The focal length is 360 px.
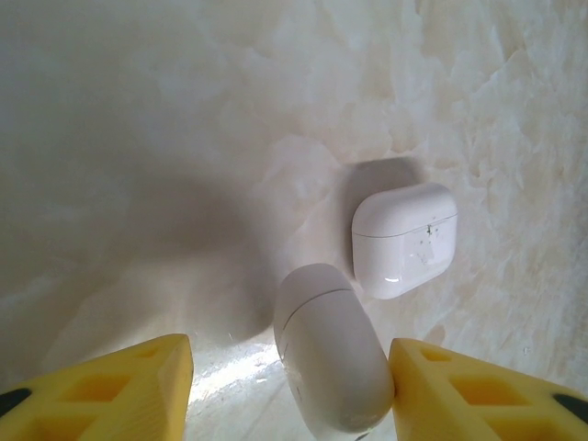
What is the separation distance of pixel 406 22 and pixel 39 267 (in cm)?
16.7

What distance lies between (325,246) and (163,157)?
71 millimetres

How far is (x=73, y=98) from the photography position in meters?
0.086

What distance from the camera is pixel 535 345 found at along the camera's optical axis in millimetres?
315

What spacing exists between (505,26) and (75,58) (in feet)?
0.781

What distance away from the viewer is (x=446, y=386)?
6.5 cm

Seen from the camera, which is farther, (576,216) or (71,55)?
(576,216)

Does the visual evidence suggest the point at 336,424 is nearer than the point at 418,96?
Yes

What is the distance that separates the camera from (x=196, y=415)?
0.117 metres

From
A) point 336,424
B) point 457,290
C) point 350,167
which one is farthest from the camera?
point 457,290

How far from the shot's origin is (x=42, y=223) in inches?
3.37

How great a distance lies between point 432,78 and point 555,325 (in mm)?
304

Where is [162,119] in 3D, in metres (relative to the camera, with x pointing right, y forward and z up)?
(-0.035, 0.100, 0.029)

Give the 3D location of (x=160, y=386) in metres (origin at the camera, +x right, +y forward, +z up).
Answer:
(-0.026, 0.072, -0.033)

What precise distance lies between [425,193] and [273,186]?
6.7 cm

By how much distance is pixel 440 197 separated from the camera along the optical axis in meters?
0.155

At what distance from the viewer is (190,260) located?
4.32 inches

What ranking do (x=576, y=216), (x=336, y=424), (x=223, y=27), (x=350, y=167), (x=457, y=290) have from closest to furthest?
(x=336, y=424), (x=223, y=27), (x=350, y=167), (x=457, y=290), (x=576, y=216)

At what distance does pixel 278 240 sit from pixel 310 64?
0.064 meters

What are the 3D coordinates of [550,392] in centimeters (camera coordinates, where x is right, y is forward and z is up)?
(4.6, 6.2, -3.0)

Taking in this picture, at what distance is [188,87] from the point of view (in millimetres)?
103

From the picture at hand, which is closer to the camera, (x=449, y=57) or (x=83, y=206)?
(x=83, y=206)

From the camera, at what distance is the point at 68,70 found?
85mm
